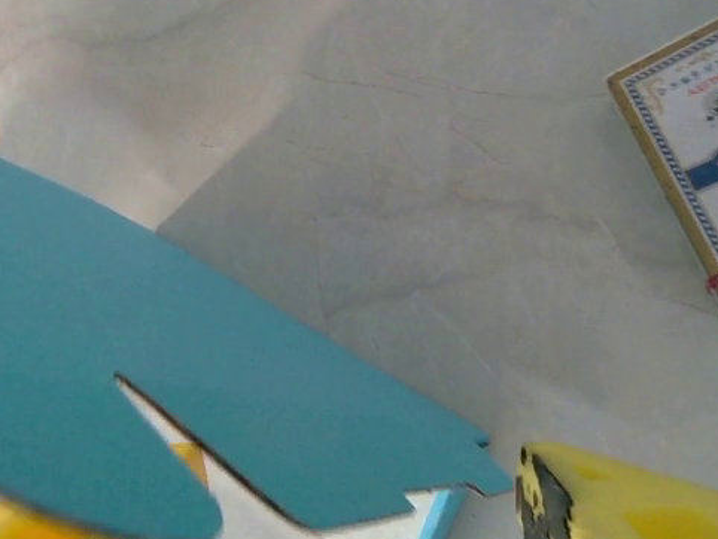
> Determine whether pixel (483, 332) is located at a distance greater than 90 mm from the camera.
Yes
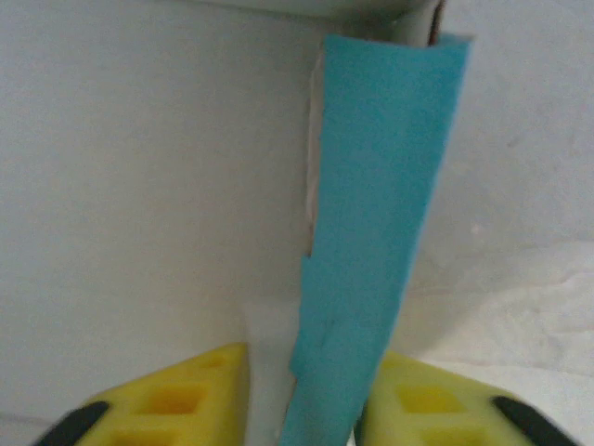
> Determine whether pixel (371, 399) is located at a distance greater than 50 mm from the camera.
Yes
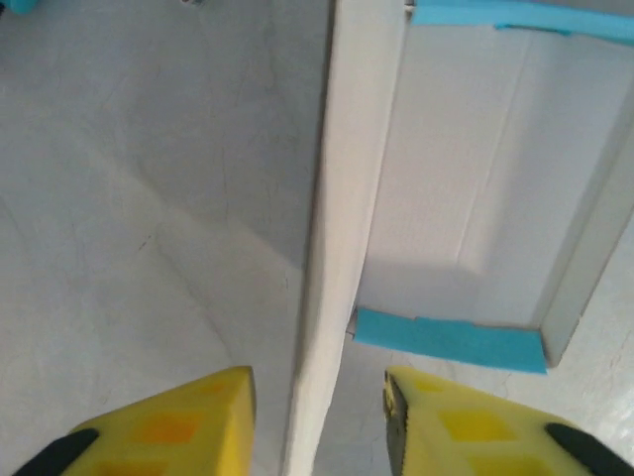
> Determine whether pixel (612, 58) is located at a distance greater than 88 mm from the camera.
Yes
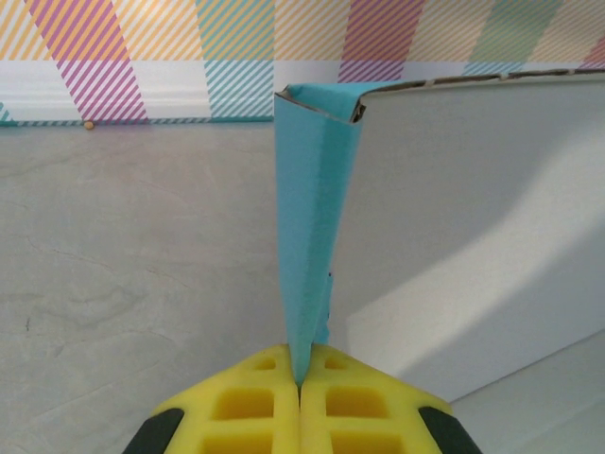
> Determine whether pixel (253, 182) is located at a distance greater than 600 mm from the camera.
No
